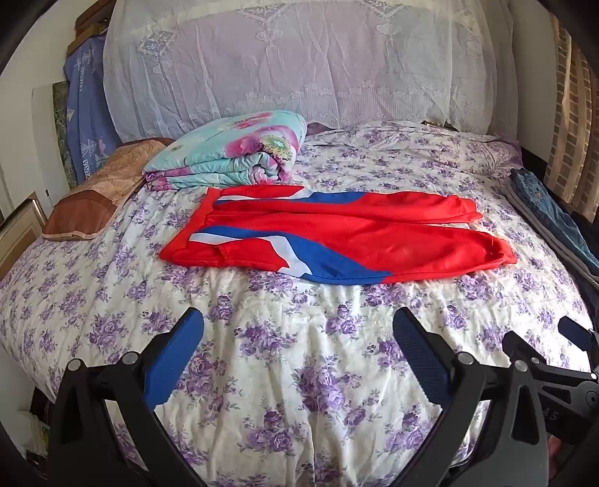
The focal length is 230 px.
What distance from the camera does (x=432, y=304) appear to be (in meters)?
0.267

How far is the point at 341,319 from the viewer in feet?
0.859

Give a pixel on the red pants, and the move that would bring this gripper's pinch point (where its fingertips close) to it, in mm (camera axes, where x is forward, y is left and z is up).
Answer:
(337, 240), offset (249, -66, 45)

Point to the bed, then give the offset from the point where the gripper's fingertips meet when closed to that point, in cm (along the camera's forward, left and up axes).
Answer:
(300, 360), offset (8.4, -0.3, -8.0)

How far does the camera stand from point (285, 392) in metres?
0.183

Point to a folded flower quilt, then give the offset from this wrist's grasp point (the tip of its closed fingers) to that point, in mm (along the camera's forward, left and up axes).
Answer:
[232,154], offset (381, 157, 258)

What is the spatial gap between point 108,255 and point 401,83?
1013 mm

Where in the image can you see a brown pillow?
[90,199]

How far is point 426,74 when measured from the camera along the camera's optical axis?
0.566 m

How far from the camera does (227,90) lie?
0.712 meters

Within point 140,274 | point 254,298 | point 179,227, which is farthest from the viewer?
point 179,227

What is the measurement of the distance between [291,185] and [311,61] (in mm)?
552

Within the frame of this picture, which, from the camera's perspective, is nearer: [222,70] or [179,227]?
[179,227]

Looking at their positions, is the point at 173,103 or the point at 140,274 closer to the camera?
the point at 140,274

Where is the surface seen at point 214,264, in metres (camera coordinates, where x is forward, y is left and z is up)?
(0.316, 0.119, -0.026)

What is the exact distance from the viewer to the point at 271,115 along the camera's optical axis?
0.691m

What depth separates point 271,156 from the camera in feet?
1.653

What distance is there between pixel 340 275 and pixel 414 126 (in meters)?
0.725

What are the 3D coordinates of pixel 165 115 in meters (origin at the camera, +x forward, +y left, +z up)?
(0.742, 0.559, 0.556)

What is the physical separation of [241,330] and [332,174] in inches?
19.34

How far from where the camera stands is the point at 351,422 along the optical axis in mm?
167
